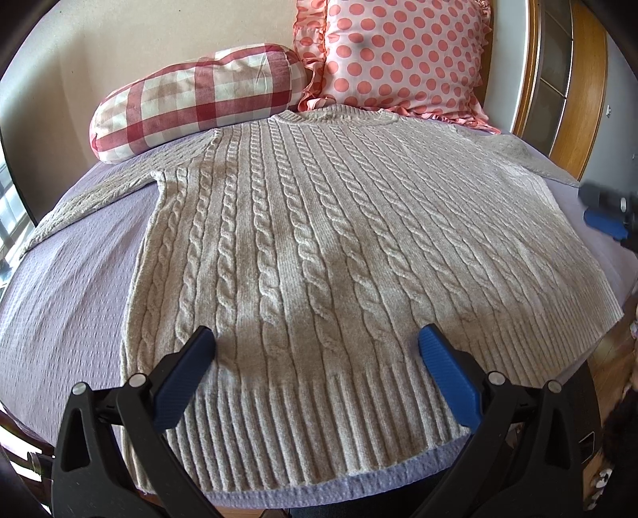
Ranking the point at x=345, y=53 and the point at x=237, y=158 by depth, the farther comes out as the point at x=345, y=53.
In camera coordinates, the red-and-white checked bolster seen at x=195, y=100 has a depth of 29.1 cm.
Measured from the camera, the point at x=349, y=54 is 31.4 cm away.
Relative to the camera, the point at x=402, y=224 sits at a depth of 15.4 cm.
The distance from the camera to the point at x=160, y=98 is 26.8 cm.
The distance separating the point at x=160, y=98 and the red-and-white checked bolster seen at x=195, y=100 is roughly 6.6 cm.
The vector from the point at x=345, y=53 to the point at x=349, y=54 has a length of 0.8 cm.
